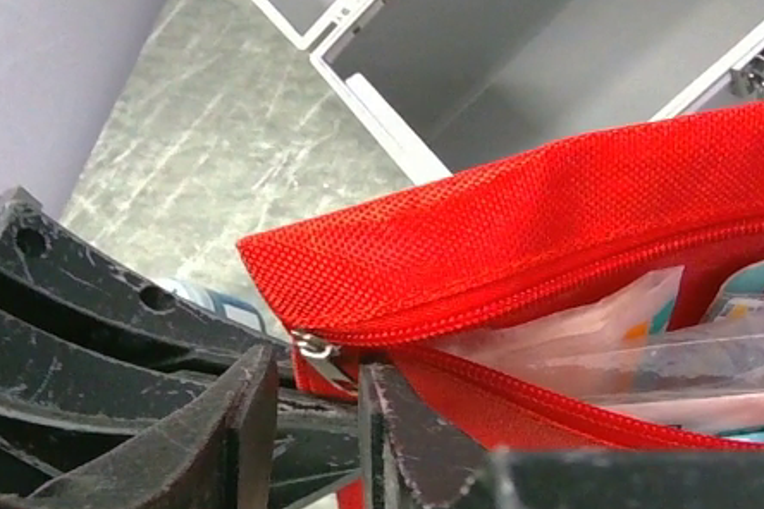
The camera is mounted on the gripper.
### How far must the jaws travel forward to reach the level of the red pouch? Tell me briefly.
10 millimetres ahead.

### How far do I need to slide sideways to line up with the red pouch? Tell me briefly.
Best guess: 41 millimetres right.

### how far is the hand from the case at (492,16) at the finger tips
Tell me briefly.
Close to 298 millimetres.

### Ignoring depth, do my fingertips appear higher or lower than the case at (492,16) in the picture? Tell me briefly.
In the picture, the fingertips appear lower than the case at (492,16).

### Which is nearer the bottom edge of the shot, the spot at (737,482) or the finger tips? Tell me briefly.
The spot at (737,482) is closer to the bottom edge than the finger tips.

